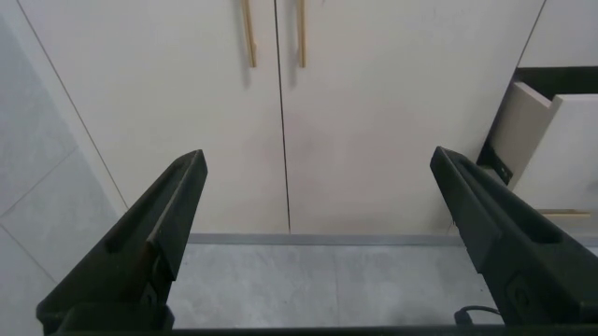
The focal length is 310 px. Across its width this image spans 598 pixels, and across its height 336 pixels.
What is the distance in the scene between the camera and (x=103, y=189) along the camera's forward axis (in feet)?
2.341

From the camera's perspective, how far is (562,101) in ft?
1.337

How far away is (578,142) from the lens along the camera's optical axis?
44.7 centimetres

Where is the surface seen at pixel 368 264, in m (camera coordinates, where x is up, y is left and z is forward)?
(-0.257, -0.202, 0.845)

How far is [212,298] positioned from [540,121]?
2.577ft

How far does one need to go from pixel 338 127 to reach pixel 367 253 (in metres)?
0.443

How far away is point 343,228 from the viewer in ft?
2.537

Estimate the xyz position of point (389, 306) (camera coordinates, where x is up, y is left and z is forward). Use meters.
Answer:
(-0.334, -0.232, 0.751)

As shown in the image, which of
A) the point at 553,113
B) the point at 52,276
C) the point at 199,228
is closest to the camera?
the point at 553,113

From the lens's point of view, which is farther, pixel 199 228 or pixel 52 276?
pixel 199 228

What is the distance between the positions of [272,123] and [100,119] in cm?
34.2

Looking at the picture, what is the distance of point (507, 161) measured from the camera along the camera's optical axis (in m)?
0.536

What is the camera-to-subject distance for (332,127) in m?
0.592

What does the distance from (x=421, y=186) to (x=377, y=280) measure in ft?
0.965

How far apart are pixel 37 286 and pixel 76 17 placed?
48.3 centimetres

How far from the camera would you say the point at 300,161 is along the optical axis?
0.646 meters

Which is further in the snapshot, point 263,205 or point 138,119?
point 263,205

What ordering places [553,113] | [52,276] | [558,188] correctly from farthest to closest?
1. [52,276]
2. [558,188]
3. [553,113]

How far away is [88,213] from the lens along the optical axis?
26.40 inches

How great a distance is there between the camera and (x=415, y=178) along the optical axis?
0.664 meters

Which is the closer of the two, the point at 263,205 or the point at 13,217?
the point at 13,217

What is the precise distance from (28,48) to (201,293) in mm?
636

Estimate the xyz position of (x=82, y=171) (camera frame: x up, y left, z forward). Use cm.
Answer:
(0.3, 46.4, 65.3)
